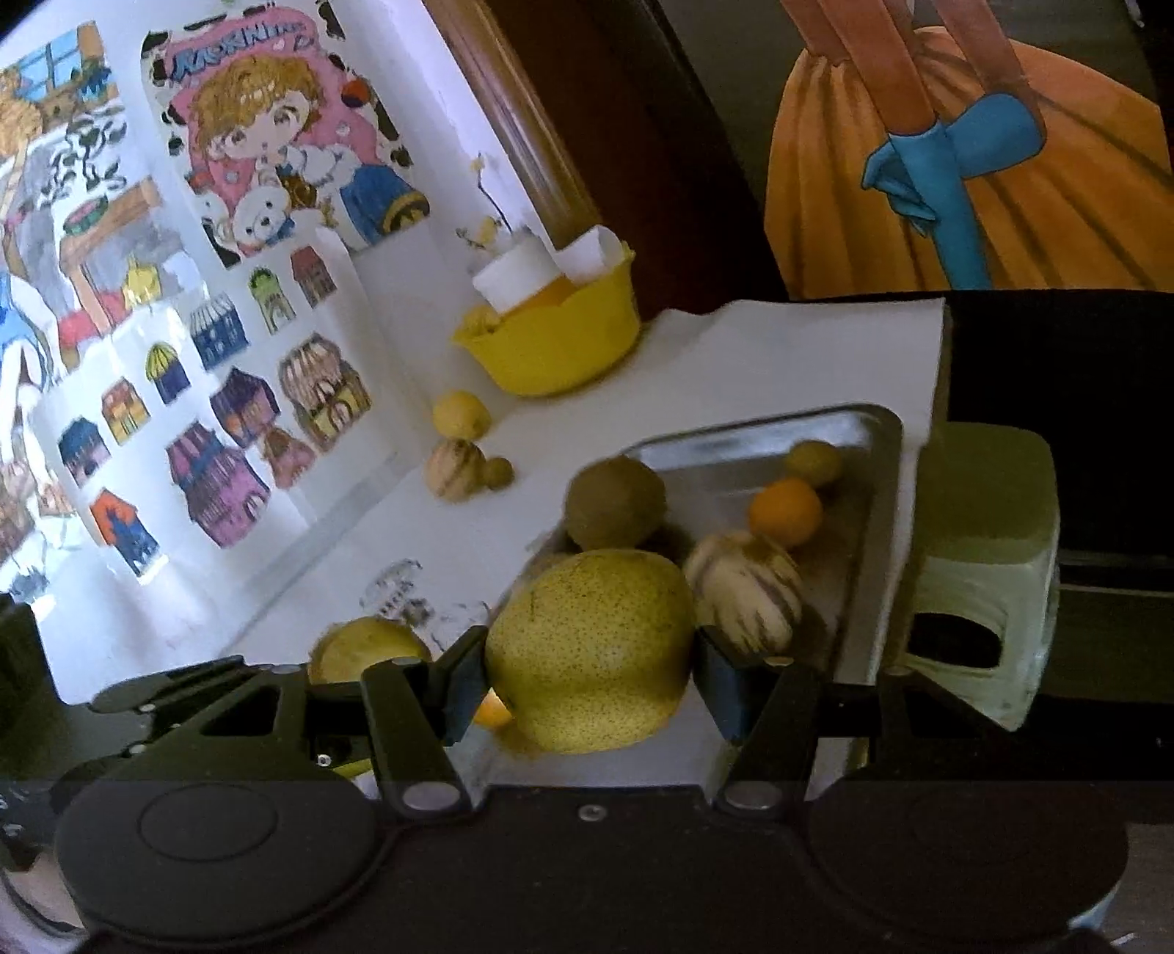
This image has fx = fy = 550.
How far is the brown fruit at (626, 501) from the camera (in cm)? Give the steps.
True size ≈ 5.6 cm
Opposite edges: (564, 505), (666, 499)
Size in the image = √((666 − 564)² + (505 − 499)²) = 102 px
Depth = focal length × true size / size in the image = 550 × 5.6 / 102 = 30.2 cm
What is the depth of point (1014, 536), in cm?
46.3
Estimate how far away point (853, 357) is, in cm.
36.9
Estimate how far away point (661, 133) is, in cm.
63.1
